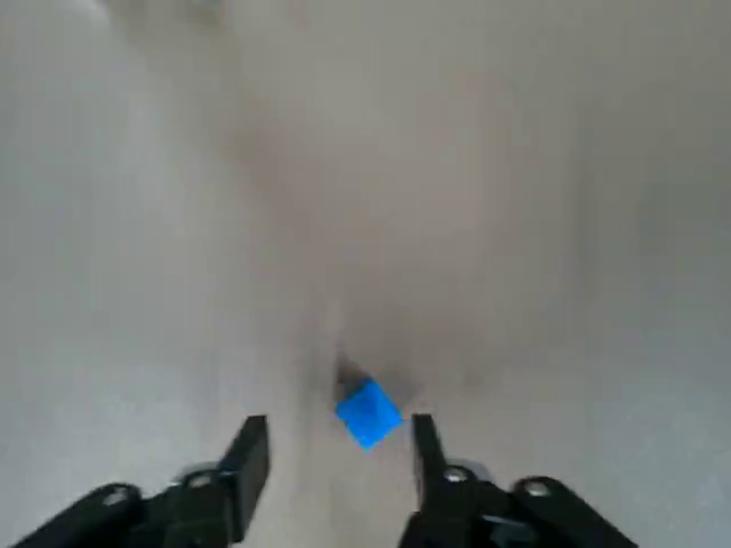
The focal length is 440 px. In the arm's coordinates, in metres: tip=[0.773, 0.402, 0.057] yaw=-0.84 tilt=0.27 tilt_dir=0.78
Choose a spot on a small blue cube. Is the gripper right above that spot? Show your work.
Small blue cube: pixel (369, 413)
Spot straight below the gripper: (347, 417)
Error right in the picture ≈ 0.009 m
Error up in the picture ≈ 0.001 m
Picture right, in the arm's axes = (cos(yaw), sin(yaw)) = (cos(-0.84), sin(-0.84)) = (0.667, -0.745)
Picture up, in the arm's axes = (-sin(yaw), cos(yaw)) = (0.745, 0.667)
Move = error right × picture right + error up × picture up = 0.009 × (0.667, -0.745) + 0.001 × (0.745, 0.667) = (0.007, -0.006) m
New position = tip + move = (0.773, 0.402) + (0.007, -0.006) = (0.780, 0.396) m
Length of the move = √(0.007² + (-0.006)²) = 0.009 m
Lined up (within 0.02 m)? 0.009 < 0.02, so yes
